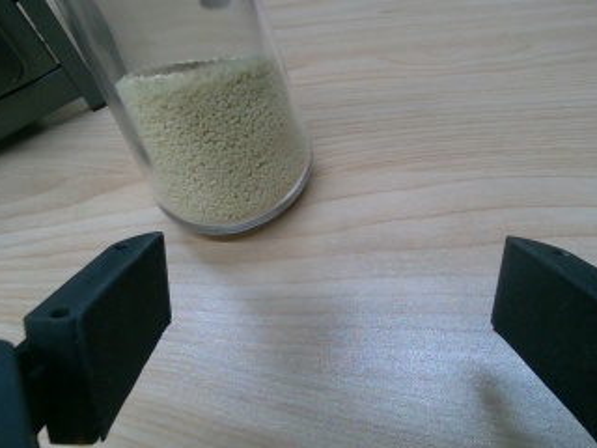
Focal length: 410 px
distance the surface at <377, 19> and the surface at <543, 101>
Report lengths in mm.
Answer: 136 millimeters
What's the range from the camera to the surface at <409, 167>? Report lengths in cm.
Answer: 17.4 centimeters
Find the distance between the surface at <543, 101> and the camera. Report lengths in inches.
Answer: 7.3 inches
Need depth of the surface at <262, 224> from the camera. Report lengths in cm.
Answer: 16.8 centimeters
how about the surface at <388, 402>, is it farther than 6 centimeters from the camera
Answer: yes
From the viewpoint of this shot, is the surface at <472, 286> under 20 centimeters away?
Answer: yes
